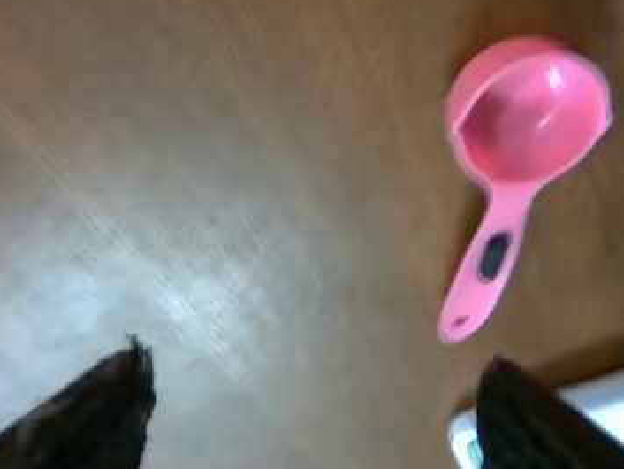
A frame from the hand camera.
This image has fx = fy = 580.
With respect to the gripper tips, the lateral displacement of the scoop seen at (520, 128) is 6.6 cm right.
To be level with the scoop seen at (520, 128), the gripper must still advance 11.0 cm.
The up/down move of the end effector in its own frame that lines it up with the scoop seen at (520, 128) is 0.4 cm up.
